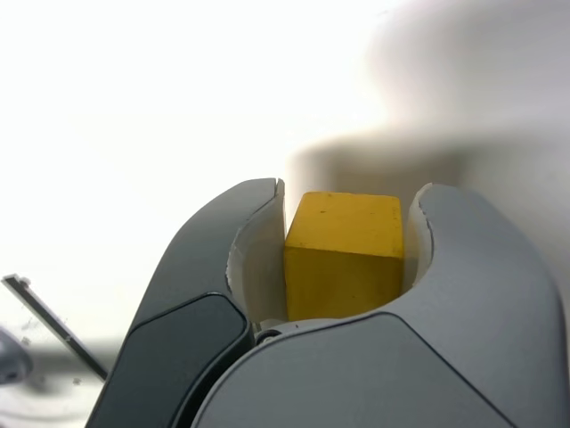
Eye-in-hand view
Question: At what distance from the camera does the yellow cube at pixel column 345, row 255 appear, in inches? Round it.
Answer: 5 in

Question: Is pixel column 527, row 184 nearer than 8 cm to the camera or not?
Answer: nope

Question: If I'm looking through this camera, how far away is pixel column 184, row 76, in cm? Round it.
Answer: 18 cm

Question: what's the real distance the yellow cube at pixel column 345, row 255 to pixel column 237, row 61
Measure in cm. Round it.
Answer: 11 cm

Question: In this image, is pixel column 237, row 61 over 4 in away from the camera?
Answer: yep

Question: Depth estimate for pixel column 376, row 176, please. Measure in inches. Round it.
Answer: 7 in

